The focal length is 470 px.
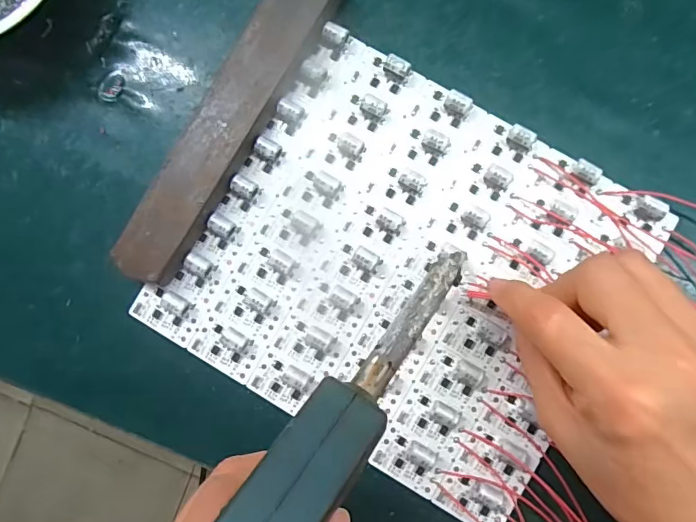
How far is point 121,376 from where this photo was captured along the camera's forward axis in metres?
0.270

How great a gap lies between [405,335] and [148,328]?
15.7 centimetres

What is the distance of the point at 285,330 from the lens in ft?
0.878

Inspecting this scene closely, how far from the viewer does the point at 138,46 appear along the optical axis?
0.273m

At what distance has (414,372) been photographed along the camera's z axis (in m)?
0.266

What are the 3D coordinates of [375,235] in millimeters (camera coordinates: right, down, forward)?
(15, -15, 269)

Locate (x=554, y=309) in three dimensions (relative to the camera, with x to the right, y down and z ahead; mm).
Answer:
(86, 20, 201)

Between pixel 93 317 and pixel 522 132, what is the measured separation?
26.4cm

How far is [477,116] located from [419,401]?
16.3cm

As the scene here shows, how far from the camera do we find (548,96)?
27.5 centimetres

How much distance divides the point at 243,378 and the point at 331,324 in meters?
0.058

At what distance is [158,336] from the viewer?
10.50 inches

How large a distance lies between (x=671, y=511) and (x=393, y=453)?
12.6 cm

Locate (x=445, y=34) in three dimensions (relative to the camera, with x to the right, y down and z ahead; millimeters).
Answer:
(56, -131, 273)

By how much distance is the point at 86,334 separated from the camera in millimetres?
268

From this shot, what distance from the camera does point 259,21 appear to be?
0.260 m

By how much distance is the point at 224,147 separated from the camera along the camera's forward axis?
9.93 inches

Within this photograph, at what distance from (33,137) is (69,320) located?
0.357 feet
